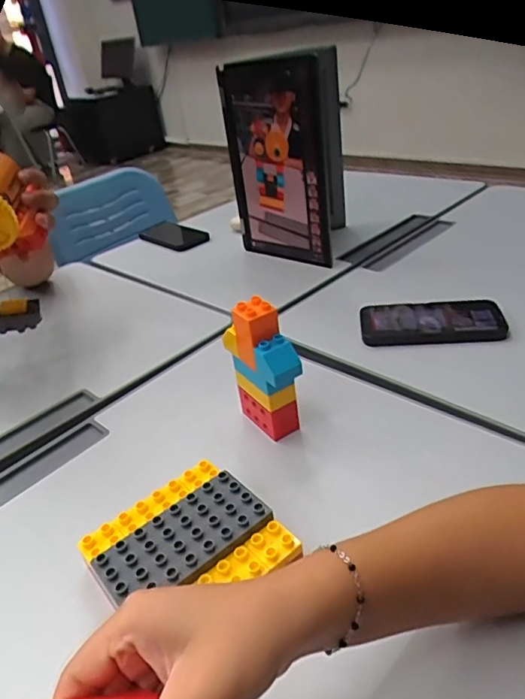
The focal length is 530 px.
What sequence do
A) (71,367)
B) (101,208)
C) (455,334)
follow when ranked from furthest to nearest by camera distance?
(101,208) → (71,367) → (455,334)

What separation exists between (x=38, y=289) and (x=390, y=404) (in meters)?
0.69

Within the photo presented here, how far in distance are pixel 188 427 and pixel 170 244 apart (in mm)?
561

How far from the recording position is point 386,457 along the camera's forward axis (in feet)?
1.67

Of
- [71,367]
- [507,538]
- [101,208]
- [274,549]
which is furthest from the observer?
[101,208]

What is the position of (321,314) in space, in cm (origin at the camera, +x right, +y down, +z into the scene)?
(7.7, -4.5, 68.8)

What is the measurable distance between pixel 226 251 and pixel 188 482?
24.49 inches

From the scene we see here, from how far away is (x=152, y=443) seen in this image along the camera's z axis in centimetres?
56.5

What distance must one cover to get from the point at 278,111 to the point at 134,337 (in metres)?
0.39

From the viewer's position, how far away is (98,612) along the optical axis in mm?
385

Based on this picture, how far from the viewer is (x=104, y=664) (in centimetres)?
23.6

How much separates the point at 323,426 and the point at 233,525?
173 millimetres

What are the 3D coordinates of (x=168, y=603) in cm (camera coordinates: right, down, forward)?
(-4.4, 11.8, 24.5)

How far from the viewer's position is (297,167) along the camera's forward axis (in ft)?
2.64

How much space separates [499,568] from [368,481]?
0.638 ft

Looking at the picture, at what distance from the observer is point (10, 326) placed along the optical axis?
66.8 centimetres

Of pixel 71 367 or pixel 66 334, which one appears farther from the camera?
pixel 66 334

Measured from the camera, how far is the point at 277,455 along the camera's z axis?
51.3 centimetres

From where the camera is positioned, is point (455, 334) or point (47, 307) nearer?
point (455, 334)

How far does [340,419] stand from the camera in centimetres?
55.2

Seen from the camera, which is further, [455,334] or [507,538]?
[455,334]

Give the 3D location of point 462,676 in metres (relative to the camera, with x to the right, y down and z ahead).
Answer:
(0.125, 0.206, 0.332)

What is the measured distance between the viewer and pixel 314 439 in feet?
1.75
